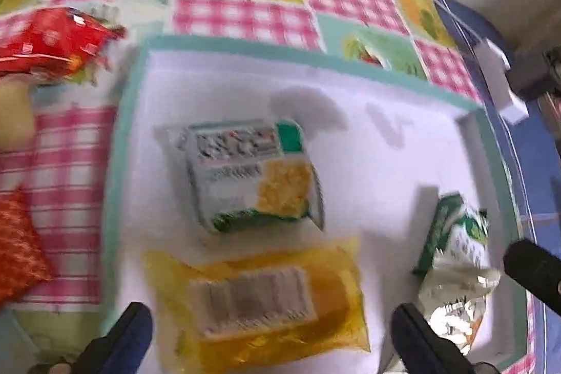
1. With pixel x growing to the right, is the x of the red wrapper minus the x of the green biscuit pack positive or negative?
negative
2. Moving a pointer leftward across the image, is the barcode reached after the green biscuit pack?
yes
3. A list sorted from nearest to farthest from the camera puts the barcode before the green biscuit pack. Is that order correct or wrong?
correct
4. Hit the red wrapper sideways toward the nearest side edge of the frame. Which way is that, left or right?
left
